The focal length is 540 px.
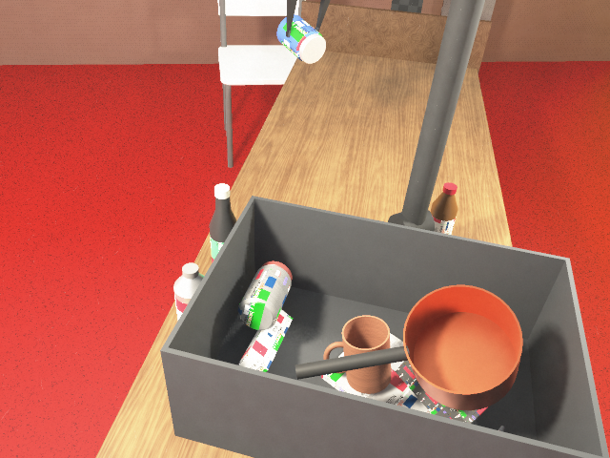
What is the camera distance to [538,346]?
3.362 feet

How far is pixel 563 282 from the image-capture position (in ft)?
3.125

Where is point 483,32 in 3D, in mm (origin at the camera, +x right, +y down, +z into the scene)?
(712, -780, 2156)

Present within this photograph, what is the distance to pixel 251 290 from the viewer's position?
0.981 meters

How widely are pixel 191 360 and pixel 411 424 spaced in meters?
0.312

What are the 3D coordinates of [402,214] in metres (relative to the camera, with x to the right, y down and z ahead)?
(0.204, -0.031, 1.130)

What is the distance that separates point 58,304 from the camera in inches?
75.36

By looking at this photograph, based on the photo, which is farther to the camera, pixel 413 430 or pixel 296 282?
pixel 296 282

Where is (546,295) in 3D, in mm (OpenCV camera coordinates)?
(457, 125, 1024)

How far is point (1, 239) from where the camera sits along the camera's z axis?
2164 millimetres

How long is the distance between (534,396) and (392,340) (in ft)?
0.894

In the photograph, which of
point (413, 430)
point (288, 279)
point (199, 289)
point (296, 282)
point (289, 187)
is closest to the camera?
point (413, 430)

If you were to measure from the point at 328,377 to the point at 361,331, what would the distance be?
10.5 centimetres

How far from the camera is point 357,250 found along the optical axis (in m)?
1.074

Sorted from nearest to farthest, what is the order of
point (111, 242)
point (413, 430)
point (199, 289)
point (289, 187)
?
point (413, 430) → point (199, 289) → point (289, 187) → point (111, 242)

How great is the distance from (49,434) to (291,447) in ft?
3.362

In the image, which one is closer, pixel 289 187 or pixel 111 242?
pixel 289 187

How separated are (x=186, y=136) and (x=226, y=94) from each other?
54.1 cm

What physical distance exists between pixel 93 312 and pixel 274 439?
4.175ft

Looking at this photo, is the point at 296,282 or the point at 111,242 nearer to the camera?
the point at 296,282

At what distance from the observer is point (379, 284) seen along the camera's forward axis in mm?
1114

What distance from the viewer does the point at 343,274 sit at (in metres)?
1.122

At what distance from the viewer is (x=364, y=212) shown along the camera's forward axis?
1.418 meters
